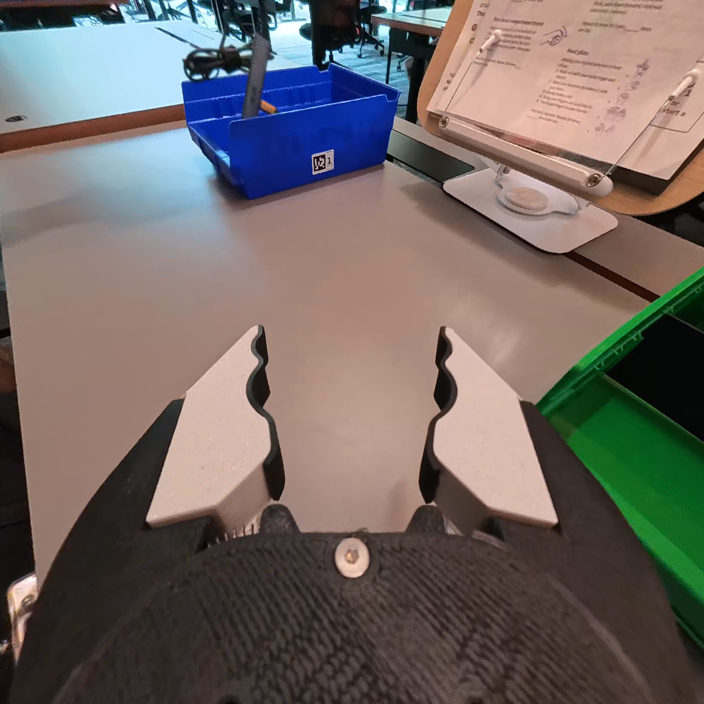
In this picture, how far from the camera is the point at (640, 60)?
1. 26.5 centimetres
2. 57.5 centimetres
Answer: 1
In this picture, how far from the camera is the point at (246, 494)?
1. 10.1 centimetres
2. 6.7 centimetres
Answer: 2
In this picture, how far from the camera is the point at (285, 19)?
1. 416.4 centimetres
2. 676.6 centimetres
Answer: 1
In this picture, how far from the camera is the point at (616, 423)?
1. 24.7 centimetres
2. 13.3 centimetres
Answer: 1
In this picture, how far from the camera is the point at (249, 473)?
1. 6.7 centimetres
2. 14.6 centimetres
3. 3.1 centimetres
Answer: 1
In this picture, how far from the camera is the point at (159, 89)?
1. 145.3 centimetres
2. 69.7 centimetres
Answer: 2
